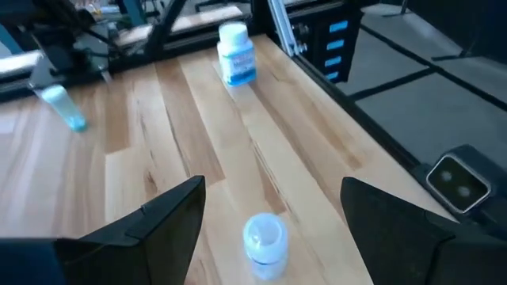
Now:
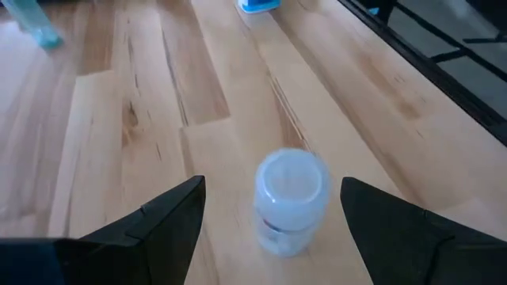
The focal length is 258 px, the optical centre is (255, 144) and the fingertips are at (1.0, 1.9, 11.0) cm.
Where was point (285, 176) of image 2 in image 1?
[261, 231]
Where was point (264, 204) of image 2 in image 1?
[250, 249]
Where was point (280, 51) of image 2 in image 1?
[259, 120]
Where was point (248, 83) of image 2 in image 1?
[236, 150]
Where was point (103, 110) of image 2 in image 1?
[130, 182]
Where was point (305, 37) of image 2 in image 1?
[277, 105]
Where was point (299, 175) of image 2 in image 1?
[269, 230]
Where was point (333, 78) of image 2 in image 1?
[299, 140]
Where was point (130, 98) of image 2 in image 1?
[148, 170]
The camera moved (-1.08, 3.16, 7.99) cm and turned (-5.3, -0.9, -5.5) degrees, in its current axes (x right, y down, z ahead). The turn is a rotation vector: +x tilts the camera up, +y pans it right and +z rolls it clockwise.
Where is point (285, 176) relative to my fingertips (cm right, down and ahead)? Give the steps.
Same point in image 1: (261, 231)
Lens distortion: small
With the camera's turn undone = (261, 231) rotated by (5.3, 0.9, 5.5) degrees = (258, 206)
Shift in y = 206 − 176 = 30 px
Pixels from centre = 206 − 144 = 62 px
Depth = (focal length × move down − pixels from centre × move ahead) / shift = (258 × 3.16 − 62 × 7.99) / 30 = (815.28 − 495.38) / 30 = 319.9 / 30 = 10.7 cm
Right of the camera = (x − centre x) × depth / focal length = (285 − 255) × 10.7 / 258 = 1.2 cm
Down from the camera = (y − centre y) × depth / focal length = (176 − 144) × 10.7 / 258 = 1.3 cm
Offset = (right, down, depth) − fingertips = (1.2, 1.3, 10.7) − (1.0, 1.9, 11.0) = (0.2, -0.6, -0.3) cm
Would closing now pinch that exact spot? yes
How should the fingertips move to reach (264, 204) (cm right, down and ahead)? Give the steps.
Same point in image 1: (250, 249)
Lens distortion: small
With the camera's turn undone = (250, 249) rotated by (5.3, 0.9, 5.5) degrees = (246, 221)
Shift in x = 246 − 264 = -18 px
Pixels from centre = 246 − 255 = -9 px
Depth = (focal length × move right − pixels from centre × move ahead) / shift = (258 × (-1.08) − (-9) × 7.99) / (-18) = (-278.64 − (-71.91)) / (-18) = -206.73 / (-18) = 11.5 cm
Right of the camera = (x − centre x) × depth / focal length = (264 − 255) × 11.5 / 258 = 0.4 cm
Down from the camera = (y − centre y) × depth / focal length = (204 − 144) × 11.5 / 258 = 2.7 cm
Offset = (right, down, depth) − fingertips = (0.4, 2.7, 11.5) − (1.0, 1.9, 11.0) = (-0.6, 0.8, 0.5) cm
Would closing now pinch that exact spot? yes
